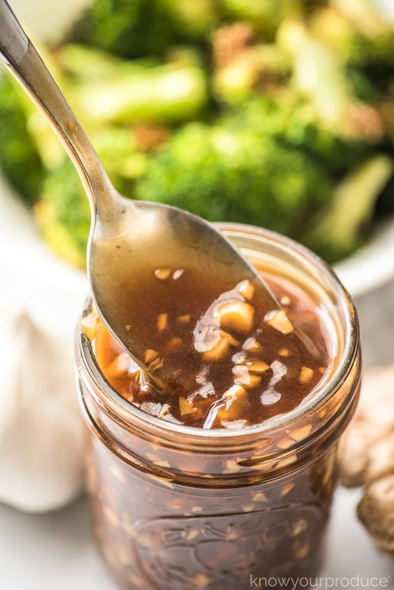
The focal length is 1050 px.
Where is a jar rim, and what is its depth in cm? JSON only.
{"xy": [269, 422], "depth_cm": 24.3}
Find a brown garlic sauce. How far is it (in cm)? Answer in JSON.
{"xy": [219, 351], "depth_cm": 26.1}
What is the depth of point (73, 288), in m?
0.351
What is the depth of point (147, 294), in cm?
27.1
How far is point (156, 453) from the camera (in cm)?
25.1
